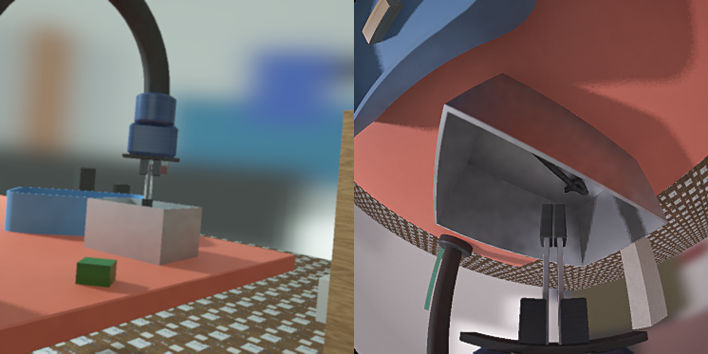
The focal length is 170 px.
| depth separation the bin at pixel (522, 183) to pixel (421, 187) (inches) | 1.5 |
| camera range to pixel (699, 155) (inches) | 5.1 |
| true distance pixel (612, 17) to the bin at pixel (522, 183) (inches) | 7.3 |
